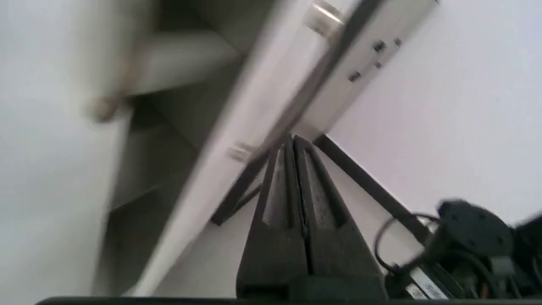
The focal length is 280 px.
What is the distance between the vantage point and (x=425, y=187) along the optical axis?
1092 mm

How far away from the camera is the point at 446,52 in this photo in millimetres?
931

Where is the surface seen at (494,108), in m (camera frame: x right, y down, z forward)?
(0.759, -0.161, 0.908)

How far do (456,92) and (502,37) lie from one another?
197mm

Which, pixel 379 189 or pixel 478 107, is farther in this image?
pixel 379 189

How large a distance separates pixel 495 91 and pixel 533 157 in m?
0.242

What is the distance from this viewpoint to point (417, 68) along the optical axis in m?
0.992

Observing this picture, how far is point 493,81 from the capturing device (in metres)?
0.888

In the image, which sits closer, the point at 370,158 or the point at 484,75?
the point at 484,75

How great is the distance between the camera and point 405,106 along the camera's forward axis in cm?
106.2

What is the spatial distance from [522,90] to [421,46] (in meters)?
0.330

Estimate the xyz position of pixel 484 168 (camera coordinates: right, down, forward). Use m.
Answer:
(0.763, 0.044, 0.957)

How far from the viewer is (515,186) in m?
0.907

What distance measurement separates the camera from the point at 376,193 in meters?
1.228

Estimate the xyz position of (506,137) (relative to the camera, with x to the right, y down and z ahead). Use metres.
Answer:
(0.803, -0.061, 0.912)

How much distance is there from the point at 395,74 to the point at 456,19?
24.3cm

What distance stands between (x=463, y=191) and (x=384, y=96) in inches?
18.04

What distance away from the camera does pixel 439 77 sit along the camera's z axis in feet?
3.179

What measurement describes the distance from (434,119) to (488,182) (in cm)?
29.0

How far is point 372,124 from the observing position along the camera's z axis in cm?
112.4

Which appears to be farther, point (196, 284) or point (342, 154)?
point (342, 154)
